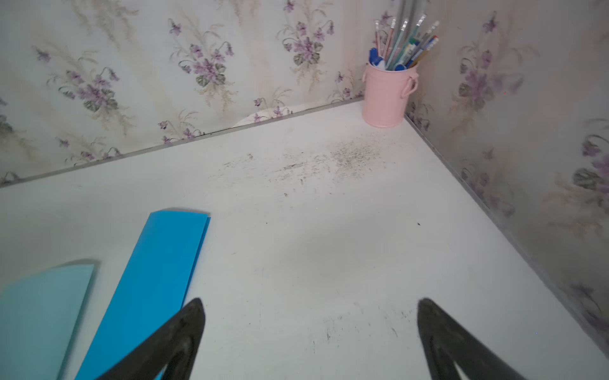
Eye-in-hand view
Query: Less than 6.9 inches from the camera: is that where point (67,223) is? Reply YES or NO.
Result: NO.
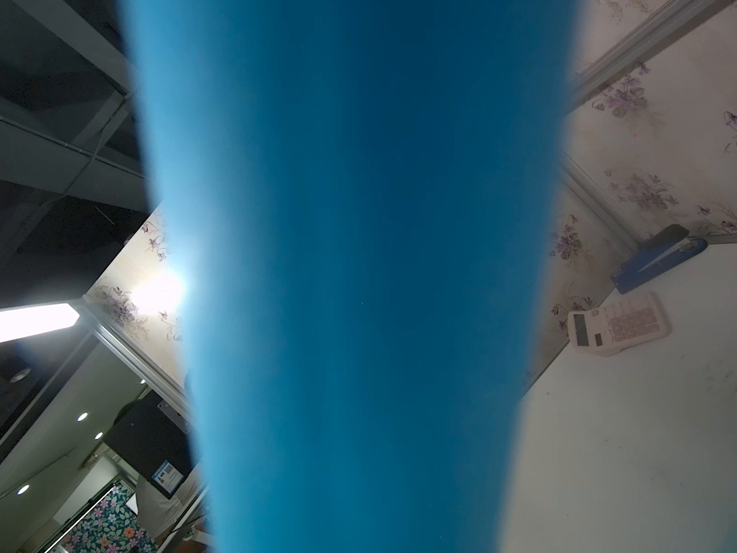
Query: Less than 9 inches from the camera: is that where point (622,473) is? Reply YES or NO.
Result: NO.
